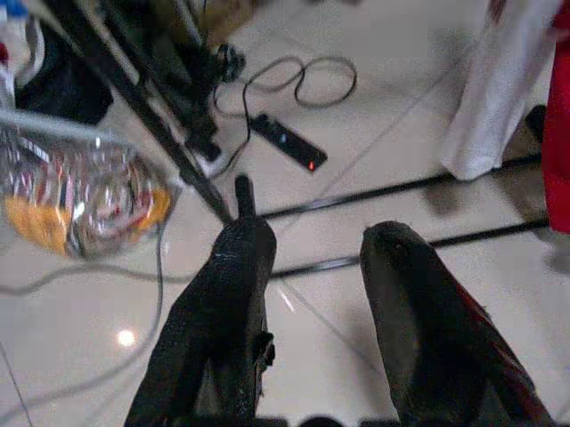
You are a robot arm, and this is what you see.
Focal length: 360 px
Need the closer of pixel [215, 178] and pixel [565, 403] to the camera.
Pixel [565, 403].

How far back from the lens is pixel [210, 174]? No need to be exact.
89 centimeters.

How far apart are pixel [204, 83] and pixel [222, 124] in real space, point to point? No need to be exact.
14 centimeters.

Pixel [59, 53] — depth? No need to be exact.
97 centimeters.

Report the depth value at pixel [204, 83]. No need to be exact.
102 centimeters.

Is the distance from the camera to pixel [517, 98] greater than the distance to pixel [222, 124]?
No.

